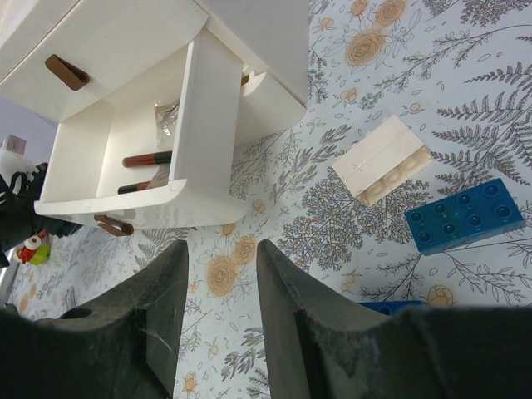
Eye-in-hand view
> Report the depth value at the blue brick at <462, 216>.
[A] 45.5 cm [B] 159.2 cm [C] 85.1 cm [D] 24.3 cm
D
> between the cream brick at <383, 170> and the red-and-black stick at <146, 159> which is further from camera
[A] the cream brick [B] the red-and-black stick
B
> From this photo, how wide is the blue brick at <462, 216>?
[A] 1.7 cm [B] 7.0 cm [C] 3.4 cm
C
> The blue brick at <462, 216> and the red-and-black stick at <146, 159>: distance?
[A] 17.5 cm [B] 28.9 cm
B
